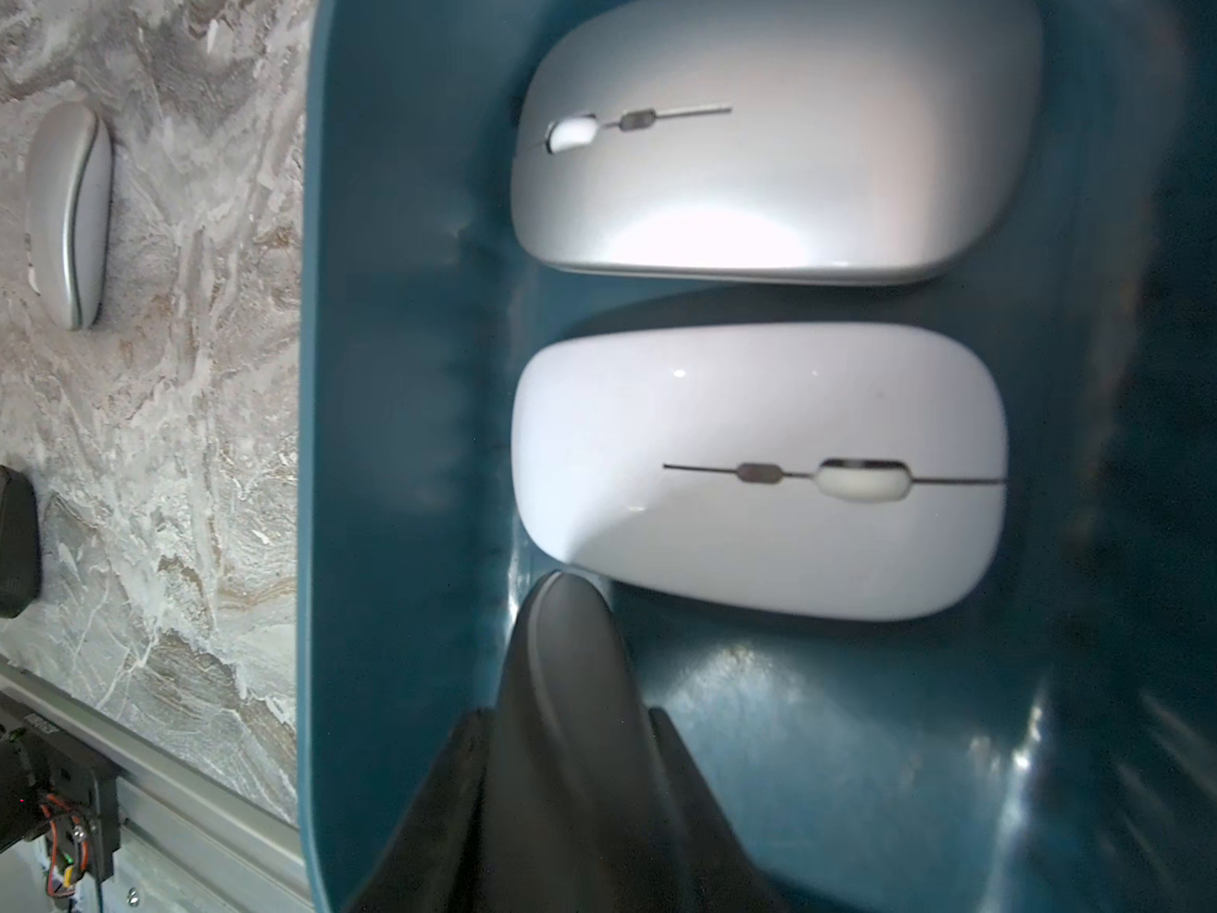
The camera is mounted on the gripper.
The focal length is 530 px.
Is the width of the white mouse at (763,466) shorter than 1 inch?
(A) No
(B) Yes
A
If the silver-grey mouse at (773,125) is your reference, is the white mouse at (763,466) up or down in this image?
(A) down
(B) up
A
